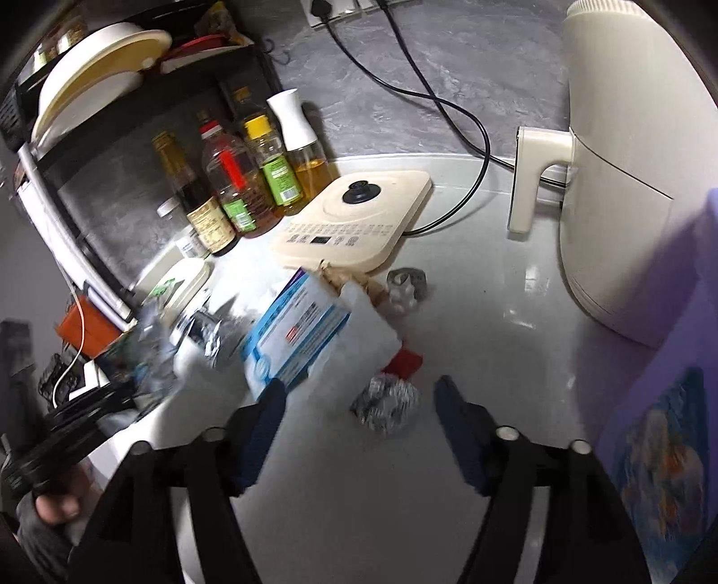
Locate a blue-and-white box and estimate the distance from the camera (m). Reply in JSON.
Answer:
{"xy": [295, 333], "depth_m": 0.200}

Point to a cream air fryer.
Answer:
[628,157]

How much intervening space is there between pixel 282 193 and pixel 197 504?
457 mm

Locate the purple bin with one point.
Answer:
(650, 382)

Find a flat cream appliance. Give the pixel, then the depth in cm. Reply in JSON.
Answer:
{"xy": [354, 220], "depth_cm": 32.6}

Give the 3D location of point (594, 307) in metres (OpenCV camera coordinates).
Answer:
(0.195, -0.001, 0.167)

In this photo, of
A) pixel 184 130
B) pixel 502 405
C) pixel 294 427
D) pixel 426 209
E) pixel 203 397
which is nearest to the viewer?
pixel 502 405

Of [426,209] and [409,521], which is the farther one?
[426,209]

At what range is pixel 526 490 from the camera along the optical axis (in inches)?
1.89

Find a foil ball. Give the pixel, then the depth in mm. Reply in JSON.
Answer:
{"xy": [386, 404], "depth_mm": 160}

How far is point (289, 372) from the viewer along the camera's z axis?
0.656 feet

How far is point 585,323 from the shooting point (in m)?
0.180

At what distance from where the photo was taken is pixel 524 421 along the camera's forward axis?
0.154 m

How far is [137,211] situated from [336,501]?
1.781 feet

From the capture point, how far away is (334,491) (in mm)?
160

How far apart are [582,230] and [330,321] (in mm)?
214

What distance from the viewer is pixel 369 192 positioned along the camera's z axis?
0.359m

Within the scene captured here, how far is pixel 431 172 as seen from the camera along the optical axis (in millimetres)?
373

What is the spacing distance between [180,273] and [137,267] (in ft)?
0.361

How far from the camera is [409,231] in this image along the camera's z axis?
0.322 m

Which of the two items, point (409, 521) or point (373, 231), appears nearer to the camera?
point (409, 521)

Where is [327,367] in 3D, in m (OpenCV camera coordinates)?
(-0.021, 0.039, 0.179)
